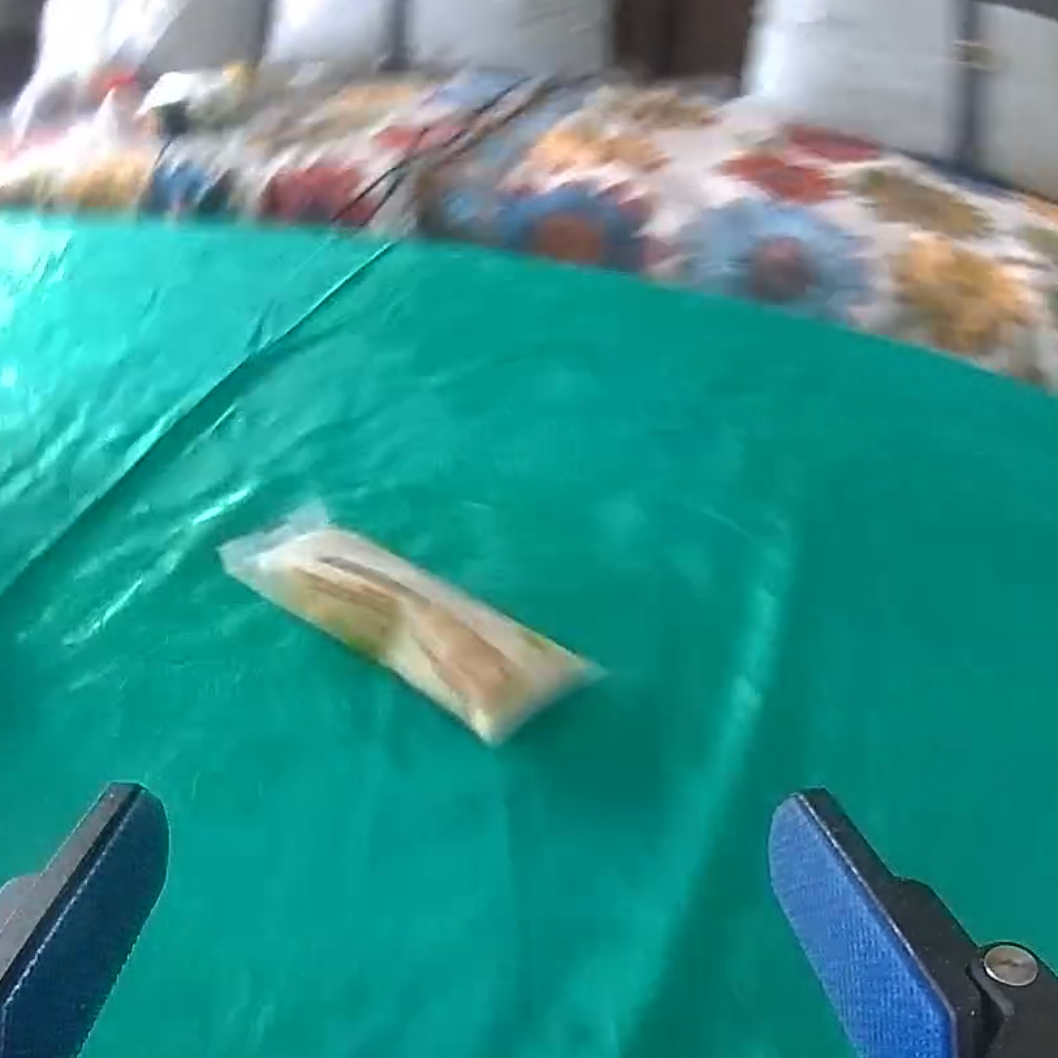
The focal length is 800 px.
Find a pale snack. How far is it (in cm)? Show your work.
Location: (461, 652)
Edge pixels: (378, 662), (429, 574)
Span in pixels = sqrt((429 - 378)**2 + (662 - 574)**2) = 102 px
Actual span ~ 2.5 cm
Depth = focal length * actual span / span in pixels = 800 * 2.5 / 102 = 19.6 cm
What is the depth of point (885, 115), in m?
0.761
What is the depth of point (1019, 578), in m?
0.218
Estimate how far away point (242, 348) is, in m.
0.325
